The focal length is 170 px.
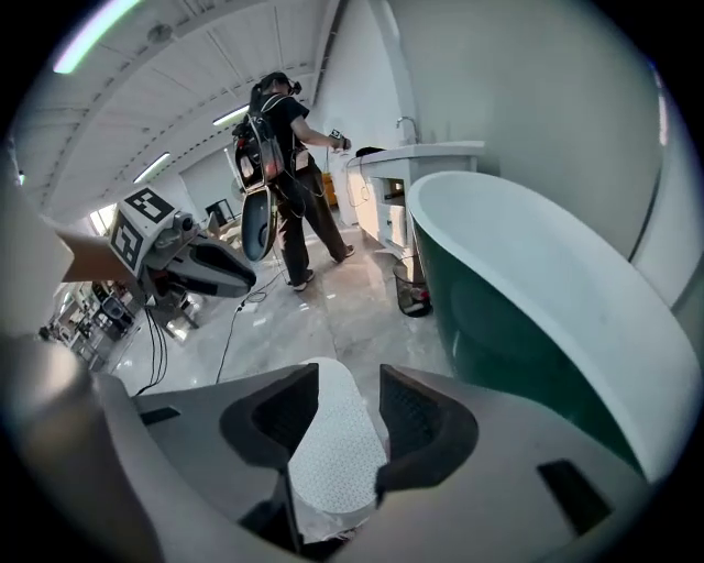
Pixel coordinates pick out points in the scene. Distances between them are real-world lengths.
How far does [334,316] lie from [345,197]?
165.1cm

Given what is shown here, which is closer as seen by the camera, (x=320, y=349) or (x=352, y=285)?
(x=320, y=349)

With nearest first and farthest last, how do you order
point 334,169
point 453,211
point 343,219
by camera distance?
point 453,211
point 334,169
point 343,219

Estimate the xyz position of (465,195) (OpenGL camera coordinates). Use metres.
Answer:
(0.439, 0.337, -0.520)

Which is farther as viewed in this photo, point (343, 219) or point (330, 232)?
point (343, 219)

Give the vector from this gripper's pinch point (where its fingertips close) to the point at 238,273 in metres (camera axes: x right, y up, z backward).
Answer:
(-0.144, 0.066, -0.090)

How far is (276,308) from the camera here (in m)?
1.162

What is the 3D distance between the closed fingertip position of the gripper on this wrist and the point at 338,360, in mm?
742

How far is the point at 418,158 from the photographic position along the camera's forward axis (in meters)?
0.579

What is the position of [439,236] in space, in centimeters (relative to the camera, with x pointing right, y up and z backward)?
(16.5, 8.6, -28.3)

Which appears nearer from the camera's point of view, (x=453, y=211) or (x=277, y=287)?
(x=453, y=211)

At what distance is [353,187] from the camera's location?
134.0cm

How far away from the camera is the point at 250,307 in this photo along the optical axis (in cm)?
124.0

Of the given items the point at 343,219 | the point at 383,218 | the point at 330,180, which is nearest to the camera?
the point at 383,218

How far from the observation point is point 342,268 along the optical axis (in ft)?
4.530

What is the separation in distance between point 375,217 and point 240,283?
3.769ft

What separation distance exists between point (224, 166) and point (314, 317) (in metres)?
4.657

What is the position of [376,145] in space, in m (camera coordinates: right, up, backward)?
(0.282, 1.524, -1.525)

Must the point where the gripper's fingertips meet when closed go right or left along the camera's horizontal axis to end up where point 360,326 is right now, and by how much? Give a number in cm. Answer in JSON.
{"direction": "right", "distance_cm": 5.6}

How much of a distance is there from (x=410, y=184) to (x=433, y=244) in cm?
52.0

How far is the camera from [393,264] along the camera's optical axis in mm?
1280

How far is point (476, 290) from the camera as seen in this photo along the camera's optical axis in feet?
0.738

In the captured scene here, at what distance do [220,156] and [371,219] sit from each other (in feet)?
14.795

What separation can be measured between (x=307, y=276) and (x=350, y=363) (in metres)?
0.787

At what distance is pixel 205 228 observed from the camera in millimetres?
1614

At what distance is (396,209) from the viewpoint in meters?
0.822

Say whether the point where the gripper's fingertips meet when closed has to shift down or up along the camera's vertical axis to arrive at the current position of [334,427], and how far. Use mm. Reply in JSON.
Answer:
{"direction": "down", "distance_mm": 517}
